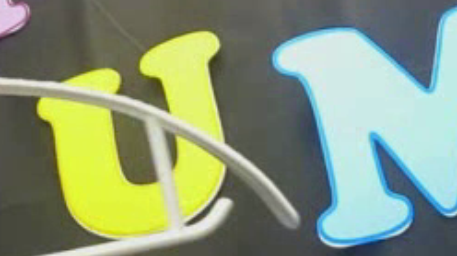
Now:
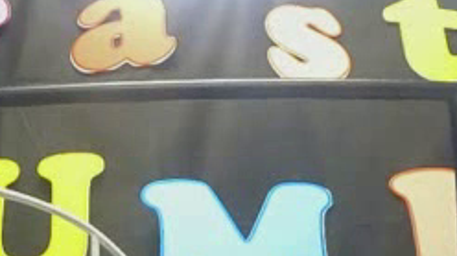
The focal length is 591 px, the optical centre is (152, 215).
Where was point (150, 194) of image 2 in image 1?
[286, 59]
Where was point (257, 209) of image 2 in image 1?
[430, 47]
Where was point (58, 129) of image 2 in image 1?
[154, 16]
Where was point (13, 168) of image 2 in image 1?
[113, 76]
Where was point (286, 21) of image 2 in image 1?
out of view
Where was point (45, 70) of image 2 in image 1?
out of view
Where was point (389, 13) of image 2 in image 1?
out of view
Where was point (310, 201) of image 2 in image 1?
out of view
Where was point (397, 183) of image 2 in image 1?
out of view
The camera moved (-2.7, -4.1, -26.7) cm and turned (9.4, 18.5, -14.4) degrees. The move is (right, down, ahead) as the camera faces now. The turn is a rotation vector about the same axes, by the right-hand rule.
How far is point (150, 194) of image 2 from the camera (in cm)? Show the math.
In image 1: (286, 59)
Lens distortion: too large to triangulate
Estimated depth ≈ 107.4 cm
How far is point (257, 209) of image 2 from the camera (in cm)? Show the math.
In image 1: (430, 47)
Lens distortion: too large to triangulate
Estimated depth ≈ 106.2 cm
